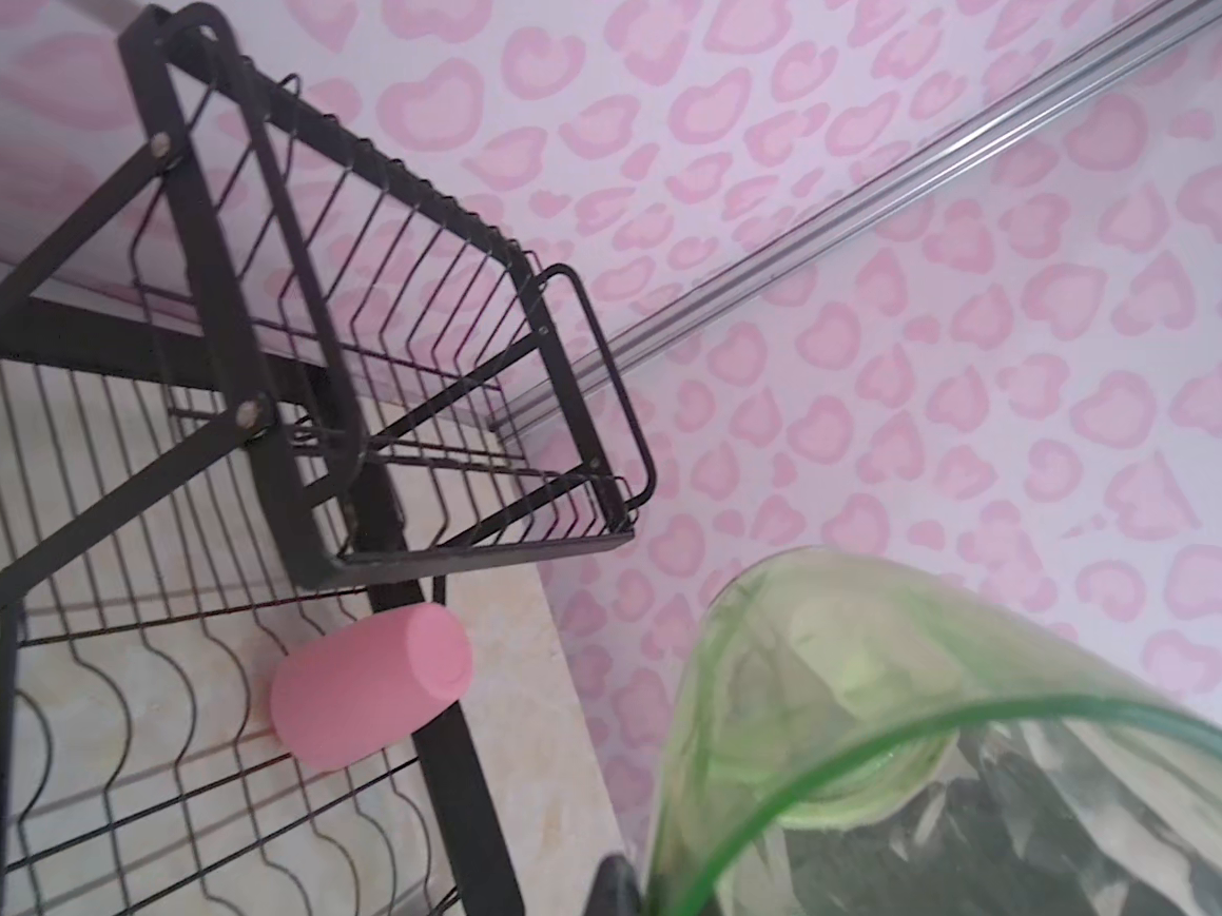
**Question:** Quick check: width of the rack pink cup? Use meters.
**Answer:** 0.072 m

